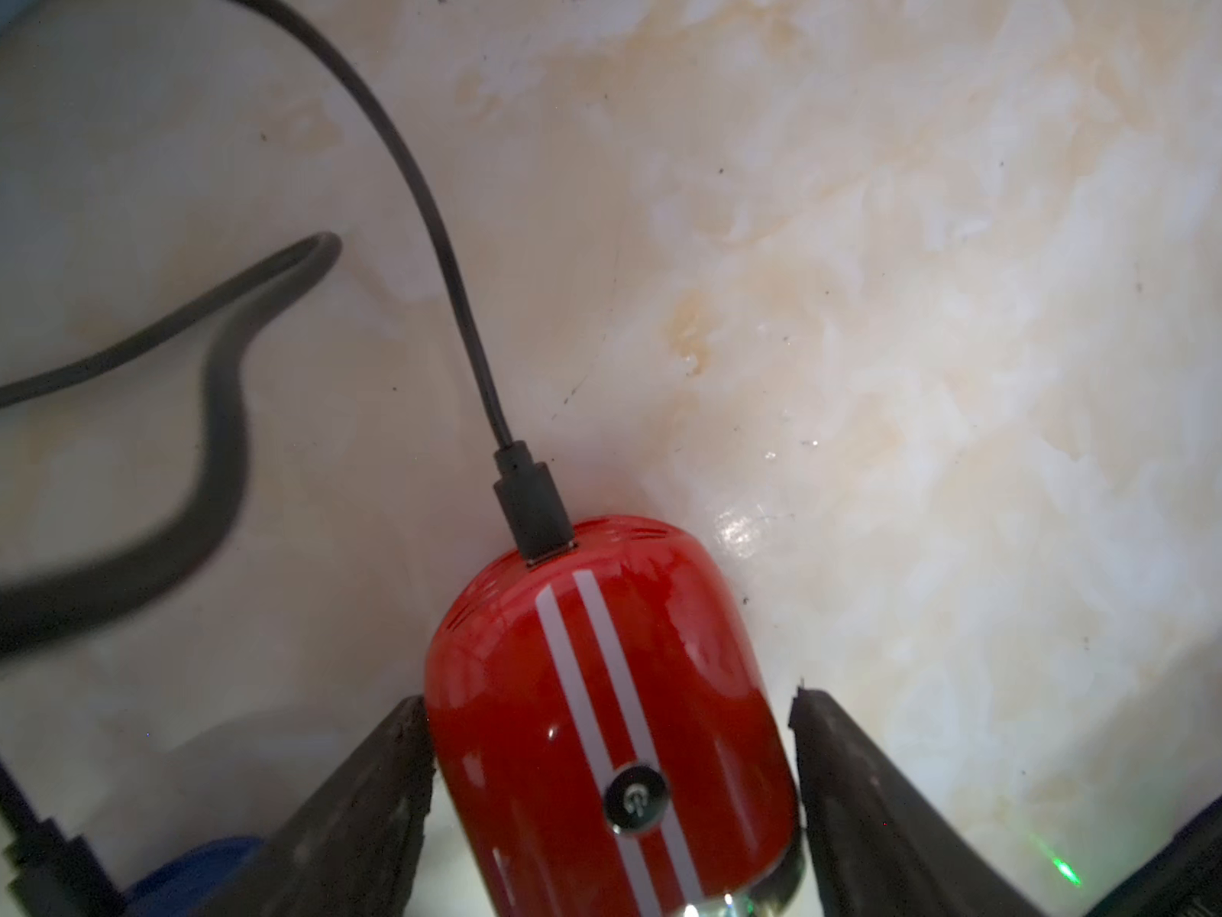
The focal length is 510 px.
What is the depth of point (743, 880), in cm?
7.4
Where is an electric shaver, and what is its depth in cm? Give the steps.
Pixel: (606, 716)
Edges: (452, 791), (761, 687)
Size in pixels = sqrt((761 - 452)**2 + (791 - 687)**2) = 326 px
Physical size ~ 4.8 cm
Distance from the camera = focal length * physical size / size in pixels = 510 * 4.8 / 326 = 7.5 cm
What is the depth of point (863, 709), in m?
0.124
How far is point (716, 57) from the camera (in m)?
0.104
